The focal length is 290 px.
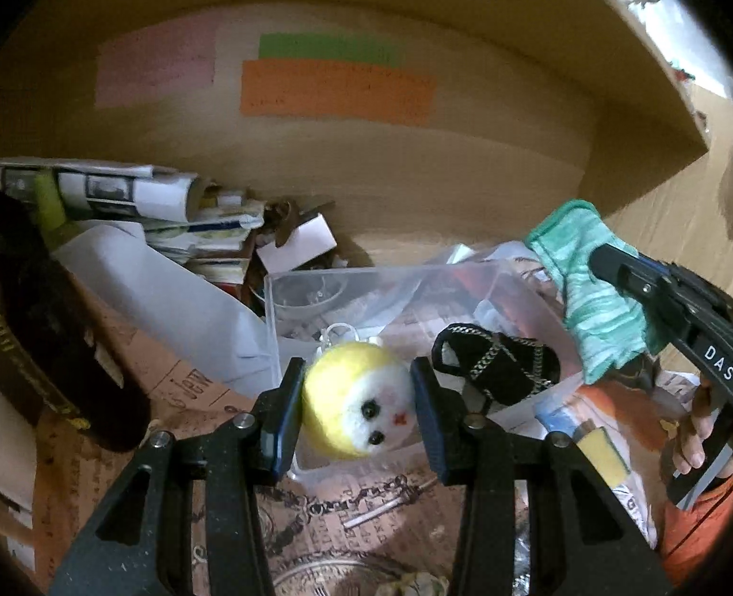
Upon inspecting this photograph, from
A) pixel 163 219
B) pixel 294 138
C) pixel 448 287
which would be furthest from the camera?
pixel 448 287

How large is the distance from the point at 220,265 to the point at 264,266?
49mm

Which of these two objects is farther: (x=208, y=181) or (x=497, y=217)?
(x=497, y=217)

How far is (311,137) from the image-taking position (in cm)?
26.5

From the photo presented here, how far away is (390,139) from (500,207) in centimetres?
19.6

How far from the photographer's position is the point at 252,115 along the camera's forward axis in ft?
0.762

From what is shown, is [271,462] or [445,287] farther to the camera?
[445,287]

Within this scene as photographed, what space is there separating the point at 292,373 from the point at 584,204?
0.186 metres

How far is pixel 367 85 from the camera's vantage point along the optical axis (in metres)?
0.241

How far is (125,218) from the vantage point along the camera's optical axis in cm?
14.8

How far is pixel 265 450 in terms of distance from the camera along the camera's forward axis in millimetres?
67

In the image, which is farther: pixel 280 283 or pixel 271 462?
pixel 280 283

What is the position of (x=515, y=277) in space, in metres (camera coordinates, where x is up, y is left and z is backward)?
(0.021, -0.158, -0.284)

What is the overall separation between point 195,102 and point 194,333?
0.729 ft

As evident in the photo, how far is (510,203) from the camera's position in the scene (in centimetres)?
37.7

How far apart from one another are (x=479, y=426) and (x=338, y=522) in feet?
0.485

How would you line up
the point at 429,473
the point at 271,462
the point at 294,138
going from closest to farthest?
the point at 271,462 < the point at 429,473 < the point at 294,138

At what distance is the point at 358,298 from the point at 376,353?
0.193 meters

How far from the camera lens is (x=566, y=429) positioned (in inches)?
8.63

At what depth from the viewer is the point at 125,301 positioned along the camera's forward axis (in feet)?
0.502

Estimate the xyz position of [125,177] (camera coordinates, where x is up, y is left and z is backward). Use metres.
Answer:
(0.078, 0.156, -0.130)

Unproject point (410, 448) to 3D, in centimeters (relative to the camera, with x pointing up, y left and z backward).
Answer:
(-7.7, -2.3, -13.5)

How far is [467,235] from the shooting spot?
39.7cm
